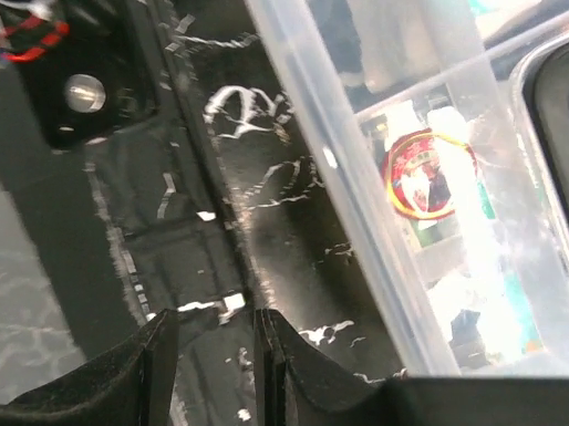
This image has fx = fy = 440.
what's the side-to-side gap from the fingers to the box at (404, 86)
(Unit: cm) Answer: 9.4 centimeters to the right
I need the approach-axis distance from the fingertips to the box. (Unit: cm) Answer: 12.6 centimeters
